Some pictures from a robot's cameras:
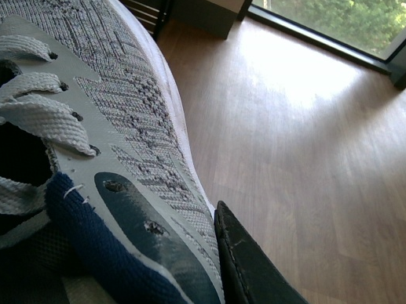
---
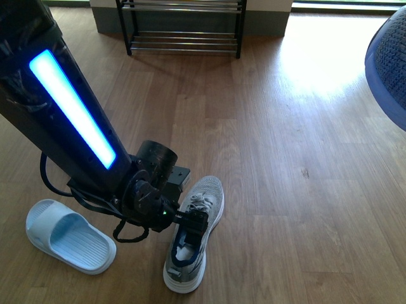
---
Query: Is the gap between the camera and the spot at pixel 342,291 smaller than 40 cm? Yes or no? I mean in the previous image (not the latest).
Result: No
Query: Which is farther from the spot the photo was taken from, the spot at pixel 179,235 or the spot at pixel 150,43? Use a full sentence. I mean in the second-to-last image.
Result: Between the spot at pixel 179,235 and the spot at pixel 150,43, the one lying at greater depth is the spot at pixel 150,43.
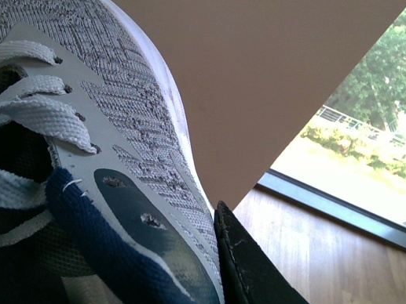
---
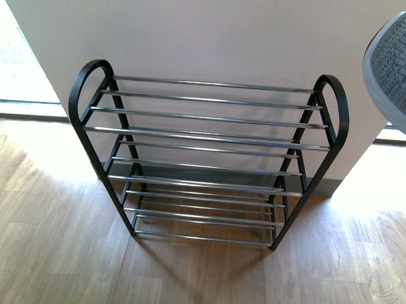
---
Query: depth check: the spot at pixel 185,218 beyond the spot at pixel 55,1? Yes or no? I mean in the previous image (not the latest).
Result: No
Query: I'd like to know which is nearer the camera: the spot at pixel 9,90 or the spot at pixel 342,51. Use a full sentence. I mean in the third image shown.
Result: Looking at the spot at pixel 9,90 and the spot at pixel 342,51, what sits nearer the lens is the spot at pixel 9,90.
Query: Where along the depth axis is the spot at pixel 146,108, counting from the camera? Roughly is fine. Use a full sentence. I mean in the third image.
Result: In camera coordinates, the spot at pixel 146,108 has a depth of 10 cm.
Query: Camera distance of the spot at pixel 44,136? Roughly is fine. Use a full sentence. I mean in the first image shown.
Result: By my estimate, the spot at pixel 44,136 is 7 cm from the camera.
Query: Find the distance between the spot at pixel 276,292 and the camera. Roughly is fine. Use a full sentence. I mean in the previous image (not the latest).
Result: Along the camera's viewing axis, the spot at pixel 276,292 is 7 cm out.
